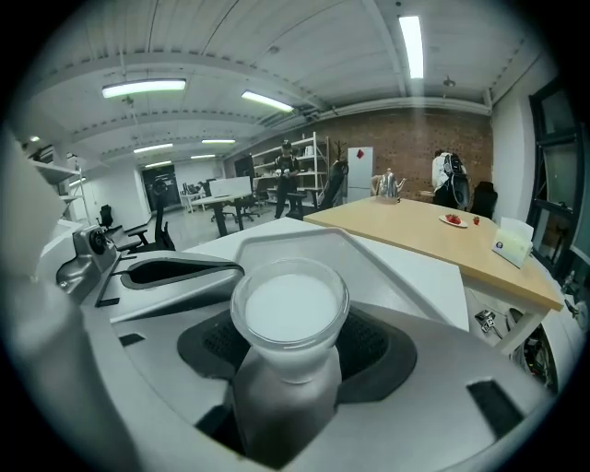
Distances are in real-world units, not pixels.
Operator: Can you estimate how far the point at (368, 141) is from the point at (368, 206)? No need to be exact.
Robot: Estimated: 2.9 m.
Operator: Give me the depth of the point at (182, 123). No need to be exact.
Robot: I'd estimate 2.5 m.
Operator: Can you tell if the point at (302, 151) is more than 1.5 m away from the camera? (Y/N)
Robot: Y
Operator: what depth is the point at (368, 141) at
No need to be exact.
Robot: Approximately 2.6 m.
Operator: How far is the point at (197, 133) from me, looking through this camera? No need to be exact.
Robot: That's 3.5 m.
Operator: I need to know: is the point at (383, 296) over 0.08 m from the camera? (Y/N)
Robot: Y
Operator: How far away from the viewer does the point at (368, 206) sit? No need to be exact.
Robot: Depth: 0.8 m.
